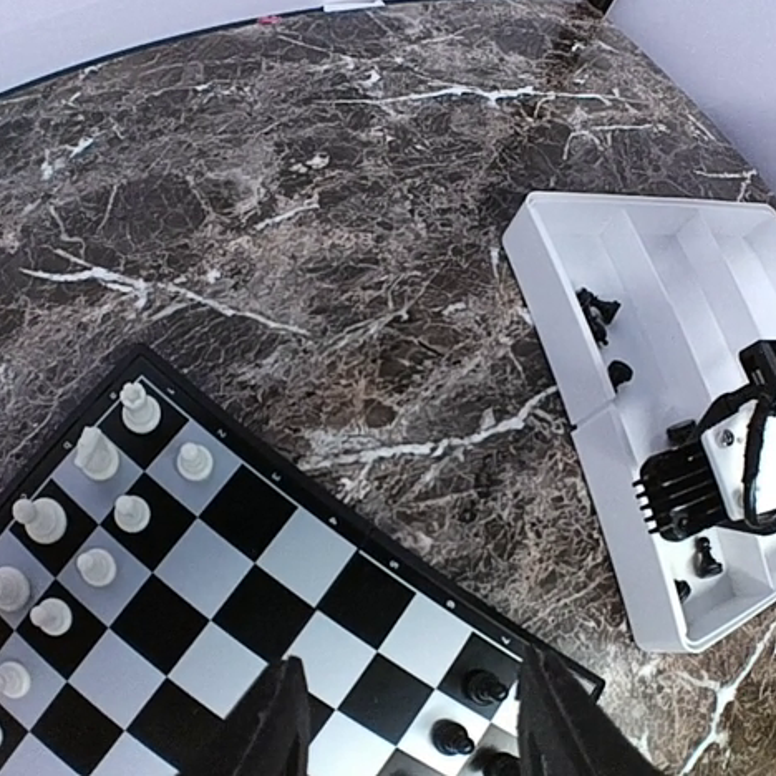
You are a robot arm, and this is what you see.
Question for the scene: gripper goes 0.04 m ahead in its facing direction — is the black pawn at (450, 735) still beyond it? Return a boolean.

True

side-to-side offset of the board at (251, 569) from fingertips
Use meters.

left by 0.066

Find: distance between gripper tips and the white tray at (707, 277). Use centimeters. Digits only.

38.7

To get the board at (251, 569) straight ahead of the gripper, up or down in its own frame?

down

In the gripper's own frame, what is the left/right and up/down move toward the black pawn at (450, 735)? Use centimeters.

right by 1.9 / down by 14.1

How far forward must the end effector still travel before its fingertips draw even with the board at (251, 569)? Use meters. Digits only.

0.112

